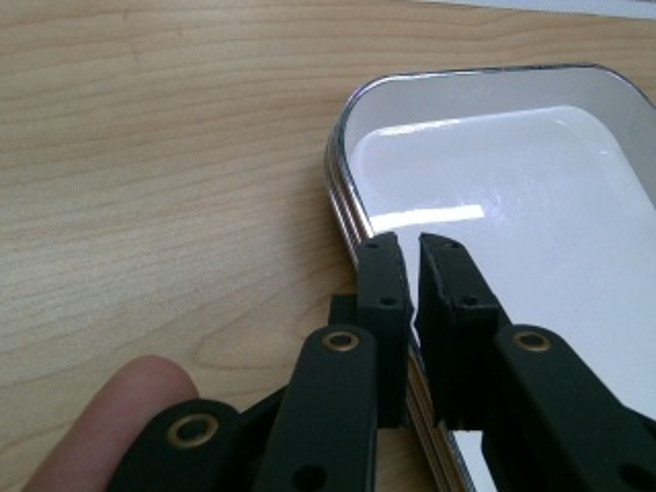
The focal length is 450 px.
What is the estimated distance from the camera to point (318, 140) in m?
0.159

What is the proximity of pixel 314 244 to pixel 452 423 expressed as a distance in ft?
0.250

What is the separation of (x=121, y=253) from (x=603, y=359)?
165mm

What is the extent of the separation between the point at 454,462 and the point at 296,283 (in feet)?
0.227

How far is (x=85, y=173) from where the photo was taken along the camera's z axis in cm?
13.2

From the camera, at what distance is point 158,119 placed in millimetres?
144

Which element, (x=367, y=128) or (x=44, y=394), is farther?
(x=367, y=128)

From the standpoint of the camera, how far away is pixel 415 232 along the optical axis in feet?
0.499

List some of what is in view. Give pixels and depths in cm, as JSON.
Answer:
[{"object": "tray", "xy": [550, 206], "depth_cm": 17.3}]

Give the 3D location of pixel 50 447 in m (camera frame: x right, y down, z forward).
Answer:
(-0.063, 0.046, 0.107)

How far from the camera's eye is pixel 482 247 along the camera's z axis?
15.9 centimetres

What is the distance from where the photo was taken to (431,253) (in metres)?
0.092

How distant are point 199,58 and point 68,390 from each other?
0.361 ft

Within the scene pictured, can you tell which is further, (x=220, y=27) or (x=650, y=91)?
(x=650, y=91)

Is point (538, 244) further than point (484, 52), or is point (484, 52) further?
point (484, 52)

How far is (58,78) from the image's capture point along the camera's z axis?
5.48 inches

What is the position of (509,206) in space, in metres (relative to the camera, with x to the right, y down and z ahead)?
(0.071, -0.016, 0.168)

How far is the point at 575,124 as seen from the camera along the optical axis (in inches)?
7.49
